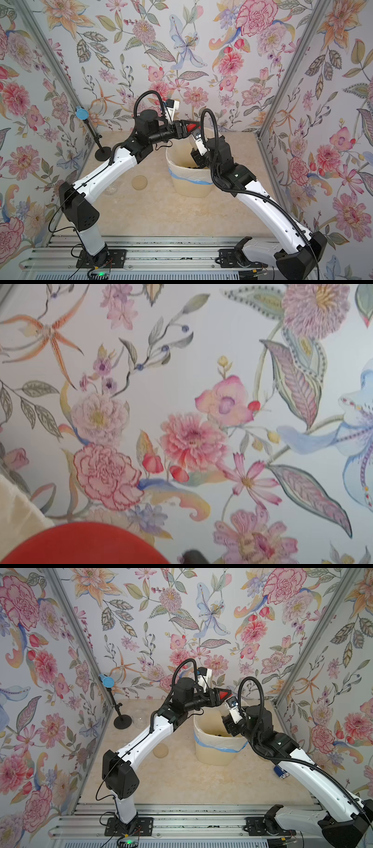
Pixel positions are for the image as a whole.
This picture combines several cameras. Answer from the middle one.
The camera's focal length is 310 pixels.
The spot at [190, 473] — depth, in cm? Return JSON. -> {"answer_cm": 64.5}
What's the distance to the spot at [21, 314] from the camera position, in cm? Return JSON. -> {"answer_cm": 58.0}
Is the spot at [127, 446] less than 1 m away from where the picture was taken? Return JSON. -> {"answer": true}
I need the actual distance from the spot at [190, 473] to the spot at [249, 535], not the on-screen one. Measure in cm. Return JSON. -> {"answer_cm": 14.9}
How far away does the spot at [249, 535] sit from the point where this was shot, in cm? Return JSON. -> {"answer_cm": 66.7}
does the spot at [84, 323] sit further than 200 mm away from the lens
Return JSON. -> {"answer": true}
